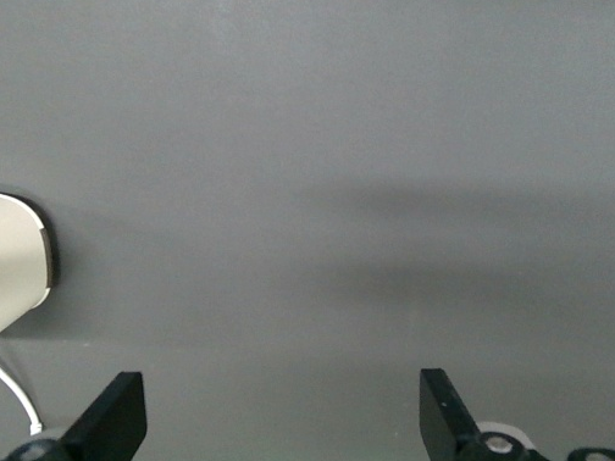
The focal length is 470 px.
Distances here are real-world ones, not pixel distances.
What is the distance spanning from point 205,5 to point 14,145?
0.248 m

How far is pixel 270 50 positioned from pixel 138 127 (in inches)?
6.05

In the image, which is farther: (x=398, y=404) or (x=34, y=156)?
(x=398, y=404)

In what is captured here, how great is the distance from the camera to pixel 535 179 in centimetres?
47.1

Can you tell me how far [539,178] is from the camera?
471mm

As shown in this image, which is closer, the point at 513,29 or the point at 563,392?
the point at 513,29

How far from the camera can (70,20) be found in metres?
0.447

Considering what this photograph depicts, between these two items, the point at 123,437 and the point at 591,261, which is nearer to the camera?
the point at 123,437

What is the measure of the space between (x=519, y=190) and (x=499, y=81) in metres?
0.112

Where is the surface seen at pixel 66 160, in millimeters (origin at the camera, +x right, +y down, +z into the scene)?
(-251, -73, 491)

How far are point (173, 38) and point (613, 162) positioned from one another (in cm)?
44.7

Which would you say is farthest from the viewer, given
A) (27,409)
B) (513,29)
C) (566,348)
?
(27,409)

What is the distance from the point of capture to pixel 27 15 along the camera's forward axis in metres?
0.447

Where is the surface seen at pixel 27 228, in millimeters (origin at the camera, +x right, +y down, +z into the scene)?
(-286, -2, 483)

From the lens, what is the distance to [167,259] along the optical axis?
521 millimetres

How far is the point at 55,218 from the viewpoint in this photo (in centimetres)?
51.3

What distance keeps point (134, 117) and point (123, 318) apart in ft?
0.759

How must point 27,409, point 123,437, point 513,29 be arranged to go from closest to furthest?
point 123,437 → point 513,29 → point 27,409

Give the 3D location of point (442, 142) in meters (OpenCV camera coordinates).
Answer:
(0.133, -0.088, 0.465)

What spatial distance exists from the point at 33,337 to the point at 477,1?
0.602 m

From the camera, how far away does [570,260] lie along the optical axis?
1.631 feet

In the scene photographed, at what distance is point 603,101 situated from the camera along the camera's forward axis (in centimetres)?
44.4

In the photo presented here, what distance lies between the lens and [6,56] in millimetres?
461
